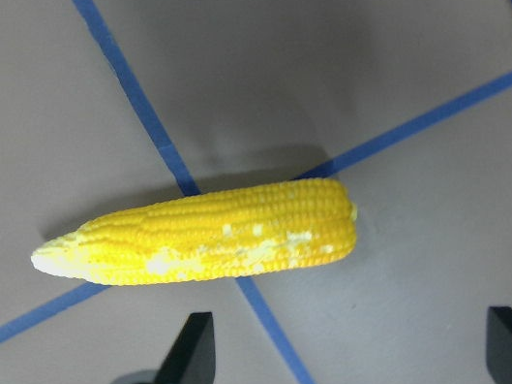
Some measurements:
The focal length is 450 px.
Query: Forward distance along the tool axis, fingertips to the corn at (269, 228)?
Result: approx. 8.7 cm
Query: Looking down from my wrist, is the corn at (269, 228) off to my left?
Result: yes
